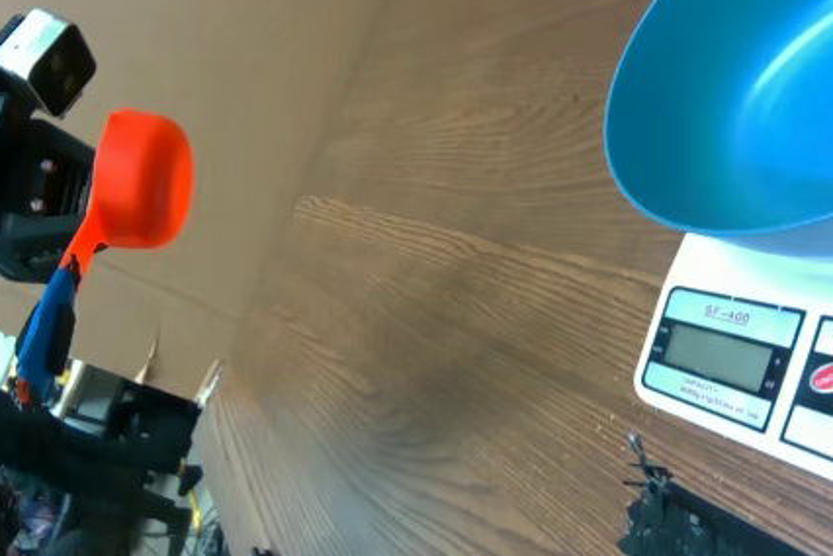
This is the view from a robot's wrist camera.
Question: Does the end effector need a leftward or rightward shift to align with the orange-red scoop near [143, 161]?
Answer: left

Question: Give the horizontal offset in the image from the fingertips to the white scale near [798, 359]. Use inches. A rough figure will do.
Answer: 8 inches right

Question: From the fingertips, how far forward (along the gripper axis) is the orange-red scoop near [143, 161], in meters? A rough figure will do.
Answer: 0.19 meters

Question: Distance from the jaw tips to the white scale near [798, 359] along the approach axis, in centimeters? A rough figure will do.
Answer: 16 centimeters

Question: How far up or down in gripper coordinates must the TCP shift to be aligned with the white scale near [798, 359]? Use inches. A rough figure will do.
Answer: 3 inches down

